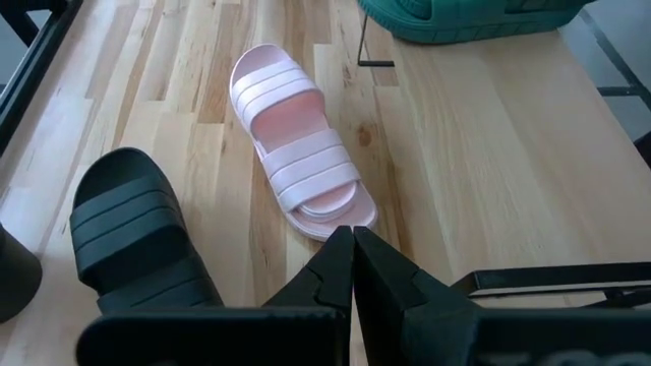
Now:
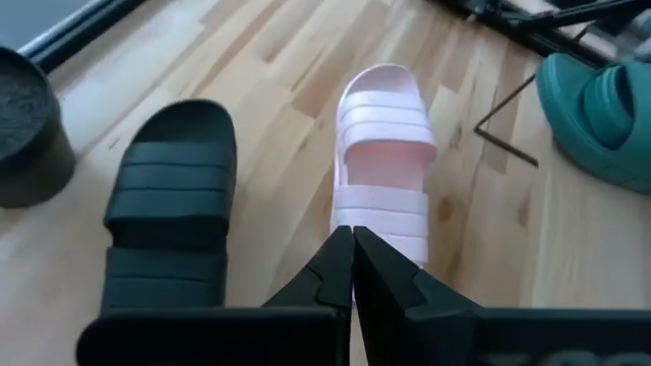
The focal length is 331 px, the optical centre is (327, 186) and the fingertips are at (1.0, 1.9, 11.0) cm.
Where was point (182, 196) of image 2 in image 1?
[131, 225]
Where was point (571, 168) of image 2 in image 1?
[416, 49]
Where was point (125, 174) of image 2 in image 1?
[76, 235]
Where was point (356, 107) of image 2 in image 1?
[243, 91]
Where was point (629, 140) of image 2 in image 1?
[433, 3]
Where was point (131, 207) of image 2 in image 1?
[94, 255]
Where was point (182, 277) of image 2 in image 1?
[168, 287]
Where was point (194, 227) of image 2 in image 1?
[155, 244]
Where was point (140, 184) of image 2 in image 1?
[92, 235]
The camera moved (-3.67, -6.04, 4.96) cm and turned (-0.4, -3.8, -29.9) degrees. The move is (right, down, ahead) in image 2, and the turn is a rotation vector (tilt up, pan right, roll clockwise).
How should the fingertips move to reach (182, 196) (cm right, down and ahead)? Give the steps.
Same point in image 1: (131, 225)
Lens distortion: small
Without the rotation = (131, 225) rotated by (0.4, 3.8, 29.9) degrees = (166, 128)
Parallax in y = 128 - 196 = -68 px
Pixels from centre = 128 - 186 = -58 px
Depth = (focal length * move down - pixels from centre * move ahead) / parallax = (331 * (-6.04) - (-58) * 4.96) / (-68) = (-1999.24 - (-287.68)) / (-68) = -1711.56 / (-68) = 25.2 cm
Right of the camera = (x - centre x) * depth / focal length = (182 - 327) * 25.2 / 331 = -11.0 cm
Down from the camera = (y - centre y) * depth / focal length = (196 - 186) * 25.2 / 331 = 0.8 cm
Offset = (right, down, depth) - fingertips = (-11.0, 0.8, 25.2) - (1.0, 1.9, 11.0) = (-12.0, -1.1, 14.2) cm
Would the fingertips close on that exact spot? no
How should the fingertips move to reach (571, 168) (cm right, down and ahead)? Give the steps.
Same point in image 1: (416, 49)
Lens distortion: small
Without the rotation = (416, 49) rotated by (0.4, 3.8, 29.9) degrees = (499, 113)
Parallax in x = 499 - 571 = -72 px
Pixels from centre = 499 - 327 = 172 px
Depth = (focal length * move right - pixels from centre * move ahead) / parallax = (331 * (-3.67) - 172 * 4.96) / (-72) = (-1214.77 - 853.12) / (-72) = -2067.89 / (-72) = 28.7 cm
Right of the camera ~ 21.4 cm
Down from the camera ~ -1.6 cm
Offset = (right, down, depth) - fingertips = (21.4, -1.6, 28.7) - (1.0, 1.9, 11.0) = (20.4, -3.5, 17.7) cm
Would the fingertips close on that exact spot? no
